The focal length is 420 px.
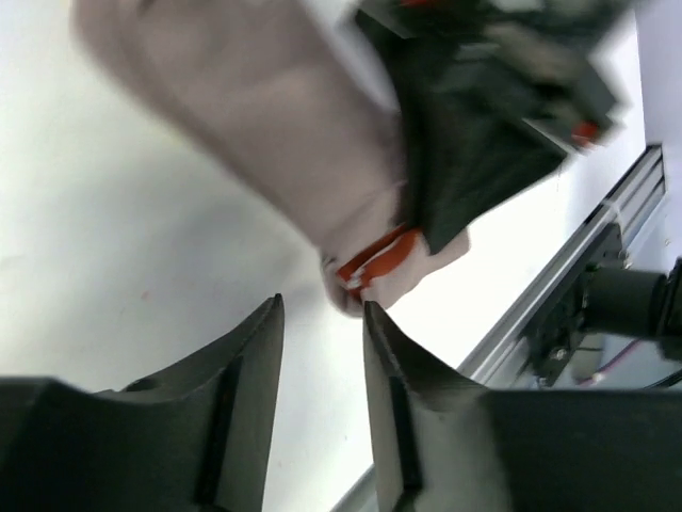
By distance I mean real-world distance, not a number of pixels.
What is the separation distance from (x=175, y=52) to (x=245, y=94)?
0.102 ft

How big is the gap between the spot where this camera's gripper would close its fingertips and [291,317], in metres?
0.056

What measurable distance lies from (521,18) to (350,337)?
0.538 ft

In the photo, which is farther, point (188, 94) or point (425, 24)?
point (188, 94)

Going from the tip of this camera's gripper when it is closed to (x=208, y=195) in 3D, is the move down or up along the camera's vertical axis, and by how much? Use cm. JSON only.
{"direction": "up", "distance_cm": 4.4}

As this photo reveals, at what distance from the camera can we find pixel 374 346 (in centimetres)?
10.7

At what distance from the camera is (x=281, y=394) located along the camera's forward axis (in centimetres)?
20.1

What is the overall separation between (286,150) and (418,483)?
0.523ft

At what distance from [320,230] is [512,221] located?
0.613ft

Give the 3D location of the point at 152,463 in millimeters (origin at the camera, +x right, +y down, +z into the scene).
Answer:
(-25, 28, 56)

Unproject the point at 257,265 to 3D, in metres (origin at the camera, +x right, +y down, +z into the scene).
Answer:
(-0.037, 0.003, 0.188)

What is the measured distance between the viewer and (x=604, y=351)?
0.449 metres

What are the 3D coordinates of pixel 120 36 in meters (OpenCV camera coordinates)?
(-0.078, -0.079, 0.147)

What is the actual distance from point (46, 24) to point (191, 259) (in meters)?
0.091

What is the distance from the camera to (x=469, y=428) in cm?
4.0

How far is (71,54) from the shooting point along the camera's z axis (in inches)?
5.44

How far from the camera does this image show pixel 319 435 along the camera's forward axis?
0.714ft

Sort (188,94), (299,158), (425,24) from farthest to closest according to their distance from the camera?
(299,158) > (188,94) > (425,24)

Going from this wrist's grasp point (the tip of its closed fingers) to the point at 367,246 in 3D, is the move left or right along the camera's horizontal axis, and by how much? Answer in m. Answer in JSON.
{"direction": "right", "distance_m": 0.020}

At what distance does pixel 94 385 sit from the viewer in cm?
15.0

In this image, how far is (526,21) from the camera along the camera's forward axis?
4.19 inches

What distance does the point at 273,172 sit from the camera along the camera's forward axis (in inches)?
7.45

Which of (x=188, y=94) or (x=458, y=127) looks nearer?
(x=458, y=127)

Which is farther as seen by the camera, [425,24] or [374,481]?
[374,481]

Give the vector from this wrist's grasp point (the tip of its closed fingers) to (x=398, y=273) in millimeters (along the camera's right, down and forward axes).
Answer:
(34, -11, 48)

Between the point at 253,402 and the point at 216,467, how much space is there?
0.026 metres

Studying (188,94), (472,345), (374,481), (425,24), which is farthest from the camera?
(472,345)
